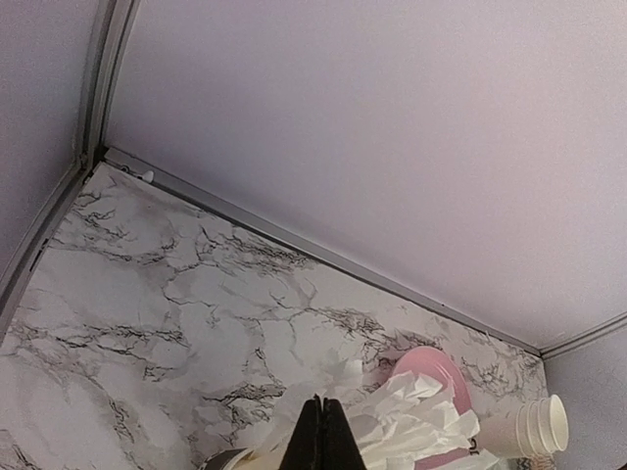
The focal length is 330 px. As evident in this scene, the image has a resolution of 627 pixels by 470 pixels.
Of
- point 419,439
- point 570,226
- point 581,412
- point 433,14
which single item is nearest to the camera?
point 419,439

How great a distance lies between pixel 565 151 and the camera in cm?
31.8

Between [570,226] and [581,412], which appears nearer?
[570,226]

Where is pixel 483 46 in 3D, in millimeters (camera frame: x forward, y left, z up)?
(247, -153, 183)

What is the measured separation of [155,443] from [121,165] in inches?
12.44

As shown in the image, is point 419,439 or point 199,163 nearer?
point 419,439

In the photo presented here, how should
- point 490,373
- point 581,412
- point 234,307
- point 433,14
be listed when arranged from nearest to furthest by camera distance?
point 433,14 < point 234,307 < point 490,373 < point 581,412

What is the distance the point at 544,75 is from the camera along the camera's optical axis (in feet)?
0.84

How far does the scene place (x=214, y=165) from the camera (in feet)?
1.27

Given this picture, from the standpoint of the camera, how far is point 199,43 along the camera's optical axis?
26.6 centimetres

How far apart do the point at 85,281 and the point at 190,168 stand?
193 millimetres

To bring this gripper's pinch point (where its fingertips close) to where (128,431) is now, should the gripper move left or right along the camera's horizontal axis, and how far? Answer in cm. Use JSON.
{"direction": "left", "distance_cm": 16.8}

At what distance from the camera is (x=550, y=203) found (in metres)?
0.38

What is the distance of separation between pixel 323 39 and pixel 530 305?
2.107 feet

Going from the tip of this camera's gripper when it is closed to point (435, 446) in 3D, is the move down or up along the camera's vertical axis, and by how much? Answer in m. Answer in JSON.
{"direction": "down", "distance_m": 0.043}

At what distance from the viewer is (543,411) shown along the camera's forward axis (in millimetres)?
346

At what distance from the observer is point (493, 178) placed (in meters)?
0.37

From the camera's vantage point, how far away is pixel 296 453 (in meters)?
0.06

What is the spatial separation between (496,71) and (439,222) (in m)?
0.22

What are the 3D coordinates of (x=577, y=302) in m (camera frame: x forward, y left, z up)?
(0.592, -0.591, -0.139)

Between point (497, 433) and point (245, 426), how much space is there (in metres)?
0.37

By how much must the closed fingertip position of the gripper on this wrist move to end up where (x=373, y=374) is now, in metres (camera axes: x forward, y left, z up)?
(0.320, -0.071, -0.124)

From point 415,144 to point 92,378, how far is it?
0.40 metres

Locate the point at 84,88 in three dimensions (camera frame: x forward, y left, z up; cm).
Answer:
(27.1, 25.6, 16.7)

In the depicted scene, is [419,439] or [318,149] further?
[318,149]

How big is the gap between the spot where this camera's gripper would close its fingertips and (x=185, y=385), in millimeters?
239

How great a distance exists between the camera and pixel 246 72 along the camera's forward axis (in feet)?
0.96
